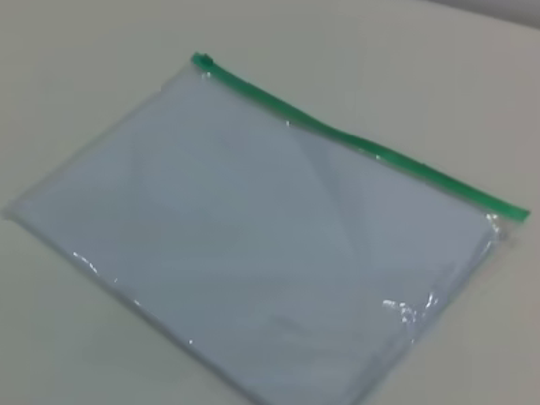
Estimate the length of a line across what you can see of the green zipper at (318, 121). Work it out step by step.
Physical span ≈ 31.0 cm
Edge pixels: (190, 60), (522, 220)
Apparent span = √((522 - 190)² + (220 - 60)²) = 369 px
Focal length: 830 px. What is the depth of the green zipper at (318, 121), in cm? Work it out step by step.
Depth = focal length · physical span / apparent span = 830 · 31.0 / 369 = 69.7 cm
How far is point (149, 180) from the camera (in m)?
0.668
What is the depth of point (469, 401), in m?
0.535
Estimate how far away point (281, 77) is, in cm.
72.0
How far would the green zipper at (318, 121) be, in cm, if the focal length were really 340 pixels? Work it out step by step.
Depth = focal length · physical span / apparent span = 340 · 31.0 / 369 = 28.6 cm
